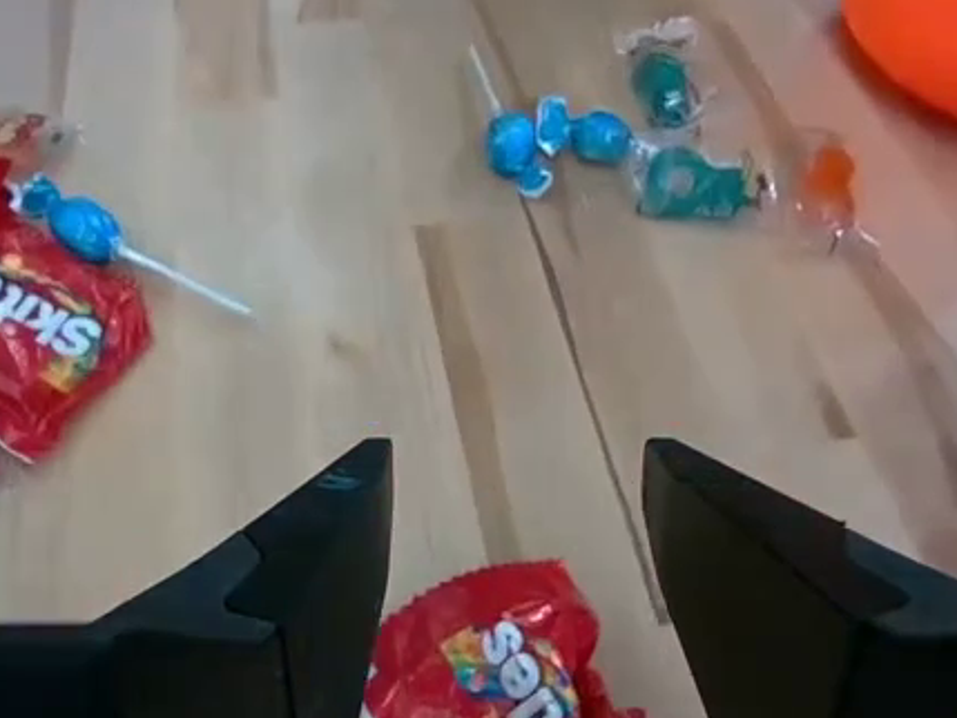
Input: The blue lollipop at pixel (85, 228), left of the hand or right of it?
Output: left
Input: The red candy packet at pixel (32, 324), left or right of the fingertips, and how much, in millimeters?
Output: left 145 millimeters
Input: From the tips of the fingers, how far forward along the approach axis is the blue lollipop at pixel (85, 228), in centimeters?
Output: approximately 14.4 centimeters
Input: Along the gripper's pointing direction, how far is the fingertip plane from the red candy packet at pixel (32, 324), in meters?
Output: approximately 0.115 meters
